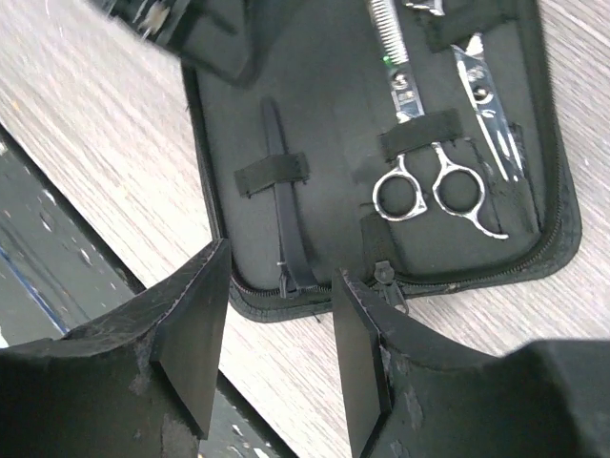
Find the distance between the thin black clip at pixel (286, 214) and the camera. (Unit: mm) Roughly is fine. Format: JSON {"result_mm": 241}
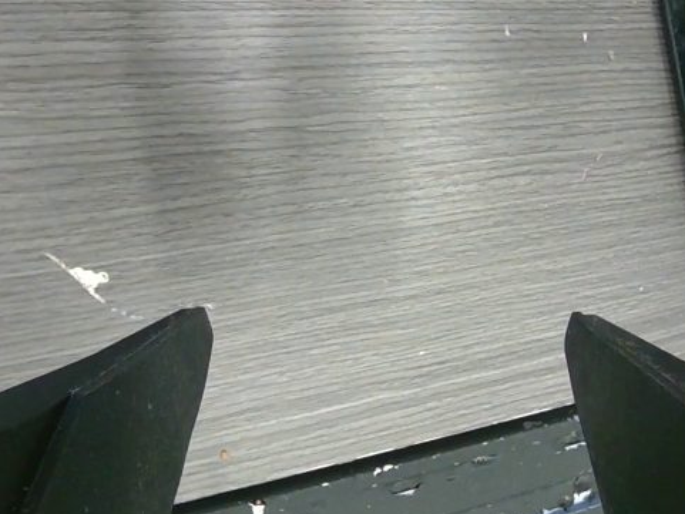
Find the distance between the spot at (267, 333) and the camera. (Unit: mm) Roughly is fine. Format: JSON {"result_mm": 233}
